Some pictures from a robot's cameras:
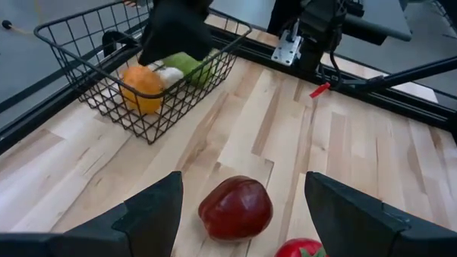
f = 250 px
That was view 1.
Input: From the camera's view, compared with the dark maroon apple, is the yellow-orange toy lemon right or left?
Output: left
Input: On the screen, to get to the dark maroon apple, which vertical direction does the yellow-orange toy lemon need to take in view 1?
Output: down
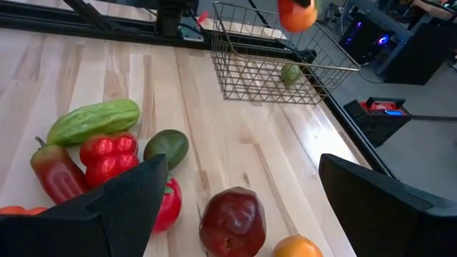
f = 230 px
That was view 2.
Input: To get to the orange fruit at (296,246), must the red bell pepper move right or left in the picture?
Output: right
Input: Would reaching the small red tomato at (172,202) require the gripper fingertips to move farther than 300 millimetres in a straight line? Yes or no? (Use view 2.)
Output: no
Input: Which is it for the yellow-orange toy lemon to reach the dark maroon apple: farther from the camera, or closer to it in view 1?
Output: closer
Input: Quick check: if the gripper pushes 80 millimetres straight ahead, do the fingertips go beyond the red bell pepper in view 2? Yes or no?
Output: no
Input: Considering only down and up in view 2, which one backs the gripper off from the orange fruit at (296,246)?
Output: up
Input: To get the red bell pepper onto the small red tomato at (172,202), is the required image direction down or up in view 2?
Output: down
